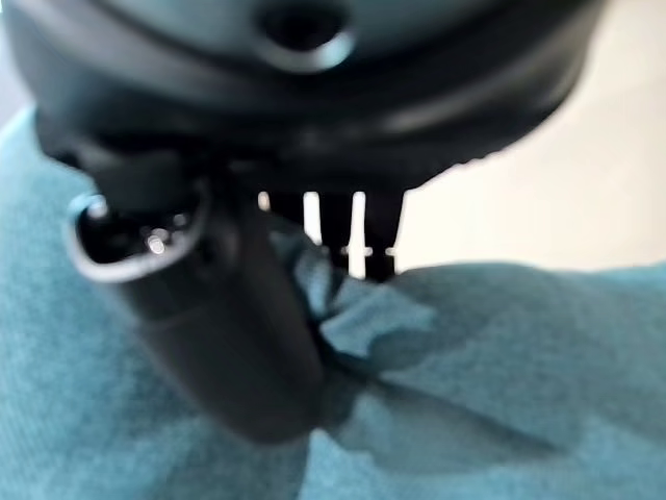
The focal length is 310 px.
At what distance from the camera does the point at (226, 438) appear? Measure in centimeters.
I'd estimate 7.9 centimeters.

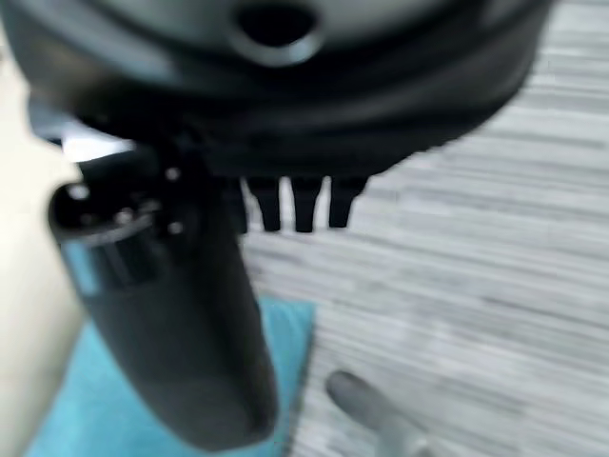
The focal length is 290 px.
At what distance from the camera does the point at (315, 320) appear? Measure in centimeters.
I'd estimate 68.4 centimeters.

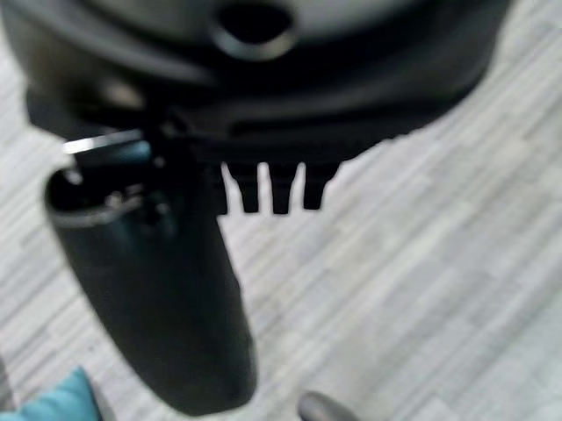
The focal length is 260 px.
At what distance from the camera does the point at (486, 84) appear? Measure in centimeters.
I'd estimate 72.4 centimeters.

